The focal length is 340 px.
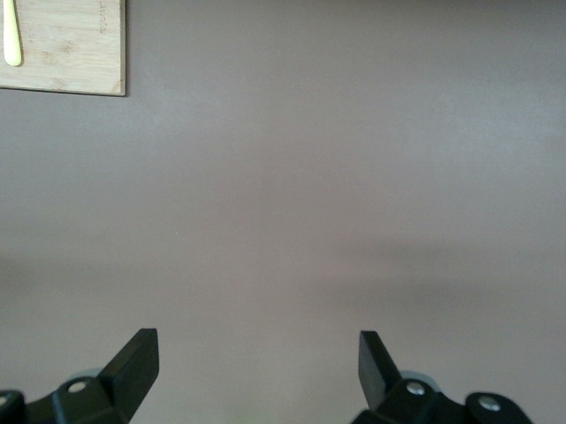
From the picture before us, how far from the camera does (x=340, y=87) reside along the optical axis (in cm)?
54.5

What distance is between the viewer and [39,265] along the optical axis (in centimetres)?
58.9

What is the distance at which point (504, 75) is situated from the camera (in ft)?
1.785

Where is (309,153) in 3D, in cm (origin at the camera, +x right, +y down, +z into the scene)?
(3.9, -9.9, 56.2)

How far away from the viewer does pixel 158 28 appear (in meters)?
0.528

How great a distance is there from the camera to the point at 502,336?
62.0cm

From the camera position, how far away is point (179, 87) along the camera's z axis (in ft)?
1.781

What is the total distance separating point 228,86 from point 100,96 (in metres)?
0.207

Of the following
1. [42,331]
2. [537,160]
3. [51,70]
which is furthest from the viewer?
[42,331]

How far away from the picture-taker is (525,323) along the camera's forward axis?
2.021 feet

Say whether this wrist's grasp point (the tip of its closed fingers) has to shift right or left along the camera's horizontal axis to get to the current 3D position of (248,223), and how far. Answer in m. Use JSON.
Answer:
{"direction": "left", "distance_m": 0.052}

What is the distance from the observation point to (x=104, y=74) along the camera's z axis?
1.726ft

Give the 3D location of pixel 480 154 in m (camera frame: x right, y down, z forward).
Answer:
(0.325, -0.099, 0.565)

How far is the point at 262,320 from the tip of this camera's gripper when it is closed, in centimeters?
46.6

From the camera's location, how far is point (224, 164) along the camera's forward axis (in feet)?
1.850

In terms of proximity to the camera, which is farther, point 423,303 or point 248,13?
point 423,303

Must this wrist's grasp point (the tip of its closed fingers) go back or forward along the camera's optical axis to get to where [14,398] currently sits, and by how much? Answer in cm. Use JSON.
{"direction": "back", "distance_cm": 5.8}

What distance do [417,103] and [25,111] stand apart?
63.3 cm

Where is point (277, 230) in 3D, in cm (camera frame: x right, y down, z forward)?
(-1.4, 2.8, 58.3)

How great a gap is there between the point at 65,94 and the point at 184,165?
0.217 metres

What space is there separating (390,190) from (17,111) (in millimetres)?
621

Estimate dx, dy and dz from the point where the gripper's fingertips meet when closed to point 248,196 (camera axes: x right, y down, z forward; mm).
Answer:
(-51, -88, 409)

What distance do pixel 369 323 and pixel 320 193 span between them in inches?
9.91

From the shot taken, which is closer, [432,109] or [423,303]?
[432,109]

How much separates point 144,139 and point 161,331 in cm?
33.9

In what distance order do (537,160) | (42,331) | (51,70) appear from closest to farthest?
(51,70)
(537,160)
(42,331)
